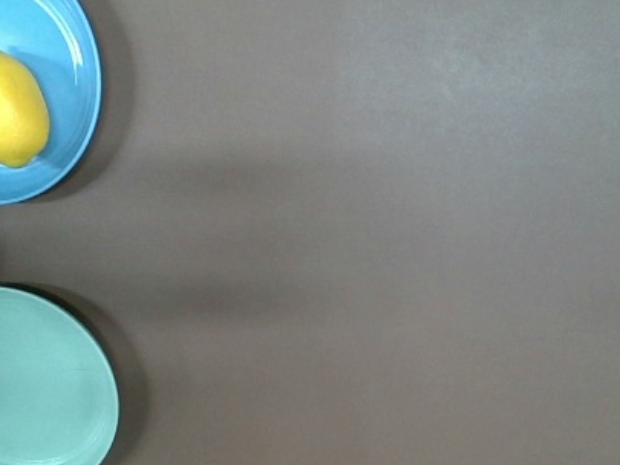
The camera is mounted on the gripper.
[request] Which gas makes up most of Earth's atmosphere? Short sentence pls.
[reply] Nitrogen makes up most of Earth's atmosphere.
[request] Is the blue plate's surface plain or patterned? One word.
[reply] Plain
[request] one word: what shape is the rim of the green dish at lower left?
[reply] Round
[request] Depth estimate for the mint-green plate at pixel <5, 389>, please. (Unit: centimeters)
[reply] 51.3 cm
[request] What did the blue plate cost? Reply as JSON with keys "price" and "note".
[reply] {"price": null, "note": "can't tell the price from a photo"}
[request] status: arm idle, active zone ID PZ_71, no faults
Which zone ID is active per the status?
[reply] The active zone ID is PZ_71.
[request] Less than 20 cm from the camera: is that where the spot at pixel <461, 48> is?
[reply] no
